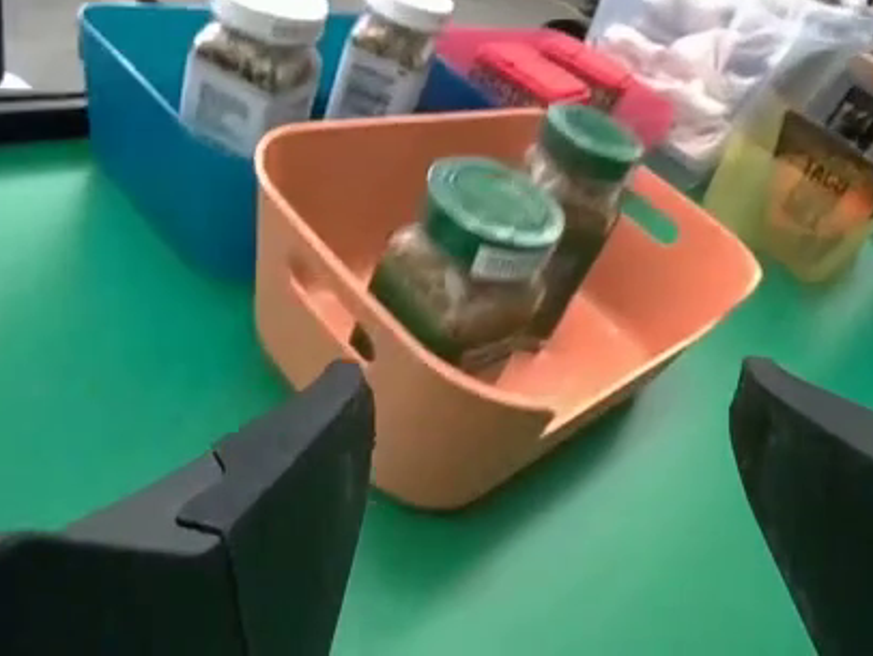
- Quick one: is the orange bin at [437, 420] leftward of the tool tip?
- yes
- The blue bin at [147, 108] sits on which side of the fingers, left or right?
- left
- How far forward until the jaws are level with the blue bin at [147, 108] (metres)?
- 0.181 metres
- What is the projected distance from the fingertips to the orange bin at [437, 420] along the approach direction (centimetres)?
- 7.6 centimetres
